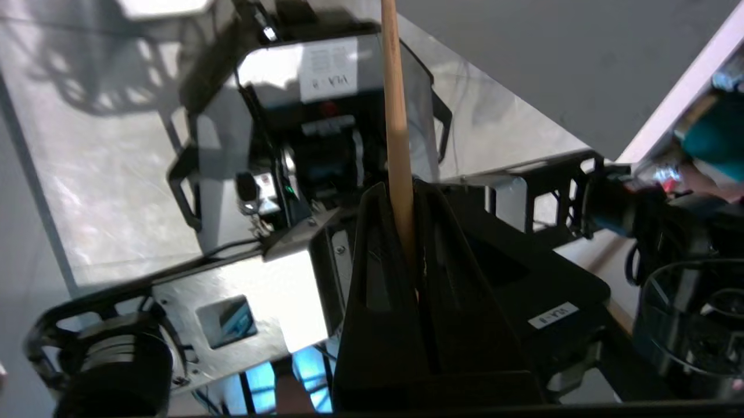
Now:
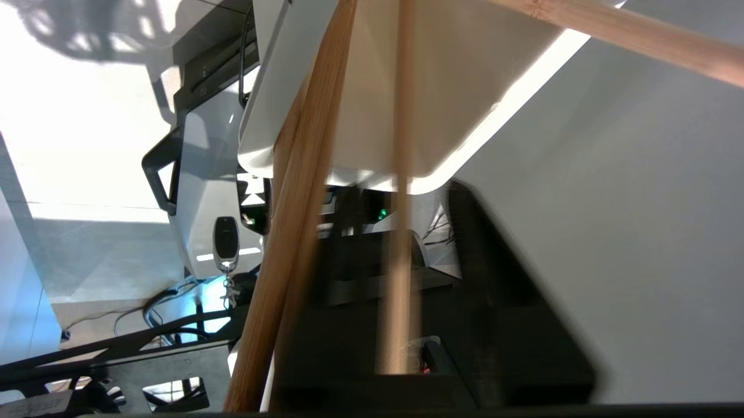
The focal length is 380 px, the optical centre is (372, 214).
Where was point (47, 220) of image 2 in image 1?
[88, 286]
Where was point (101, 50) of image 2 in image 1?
[121, 104]
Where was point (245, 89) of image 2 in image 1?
[242, 83]
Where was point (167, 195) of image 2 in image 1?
[192, 209]
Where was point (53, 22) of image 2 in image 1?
[81, 87]
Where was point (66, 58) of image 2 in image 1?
[93, 118]
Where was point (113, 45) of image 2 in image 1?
[130, 97]
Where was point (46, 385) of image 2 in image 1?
[118, 309]
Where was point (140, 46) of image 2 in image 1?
[152, 94]
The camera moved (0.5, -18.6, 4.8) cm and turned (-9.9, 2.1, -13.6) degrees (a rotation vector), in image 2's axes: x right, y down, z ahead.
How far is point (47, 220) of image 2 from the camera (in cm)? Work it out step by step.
Match in image 1: (88, 286)
Lens distortion: small
Corrected for the turn = (88, 286) rotated by (9.9, -2.1, 13.6) degrees = (65, 149)
Shift in y = 149 - 220 = -71 px
Pixels from centre = 149 - 214 = -65 px
Depth = (focal length * move down - pixels from centre * move ahead) / shift = (380 * (-18.6) - (-65) * 4.8) / (-71) = (-7068 - (-312)) / (-71) = -6756 / (-71) = 95.2 cm
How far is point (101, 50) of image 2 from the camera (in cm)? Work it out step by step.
Match in image 1: (121, 104)
Lens distortion: small
Corrected for the turn = (121, 104) rotated by (9.9, -2.1, 13.6) degrees = (123, -41)
Shift in y = -41 - 50 = -91 px
Pixels from centre = -41 - 214 = -255 px
Depth = (focal length * move down - pixels from centre * move ahead) / shift = (380 * (-18.6) - (-255) * 4.8) / (-91) = (-7068 - (-1224)) / (-91) = -5844 / (-91) = 64.2 cm
